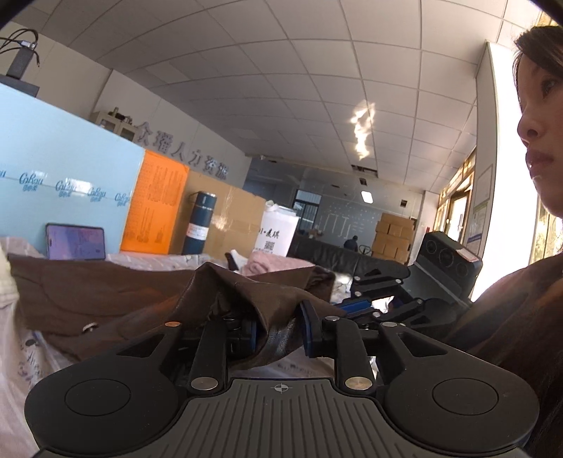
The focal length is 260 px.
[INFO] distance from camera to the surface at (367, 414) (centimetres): 4.8
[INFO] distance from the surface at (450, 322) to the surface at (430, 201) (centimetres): 567.8
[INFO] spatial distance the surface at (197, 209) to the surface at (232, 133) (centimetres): 503.0
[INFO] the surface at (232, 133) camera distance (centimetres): 521.7
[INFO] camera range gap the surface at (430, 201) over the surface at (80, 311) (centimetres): 473.0
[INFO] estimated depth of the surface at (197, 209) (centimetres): 78.5
